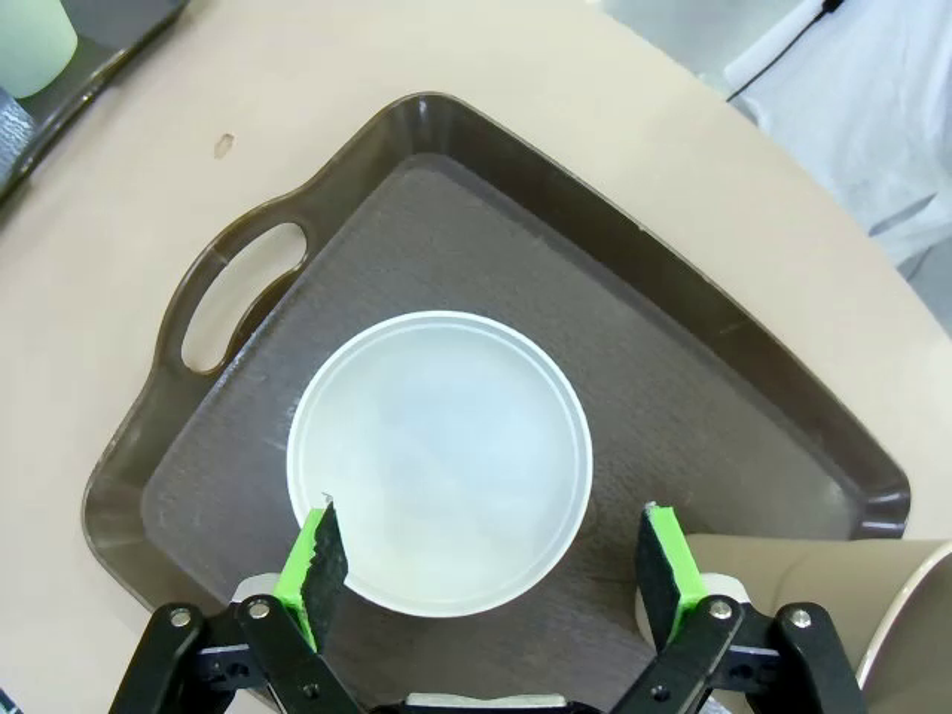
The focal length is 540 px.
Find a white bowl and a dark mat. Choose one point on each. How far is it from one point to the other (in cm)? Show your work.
White bowl: at (439, 454), depth ≈ 23.3 cm
Dark mat: at (448, 240), depth ≈ 26.4 cm
Difference across the image ≈ 10.2 cm
Depth difference = 26.4 - 23.3 = 3.1 cm
Distance = √(difference across the image² + depth difference²) = √(10.2² + 3.1²) = 10.7 cm
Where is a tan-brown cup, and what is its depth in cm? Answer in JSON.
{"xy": [878, 626], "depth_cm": 9.6}
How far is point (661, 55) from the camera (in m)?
0.306
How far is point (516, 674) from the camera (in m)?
0.232
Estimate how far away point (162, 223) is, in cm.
24.9
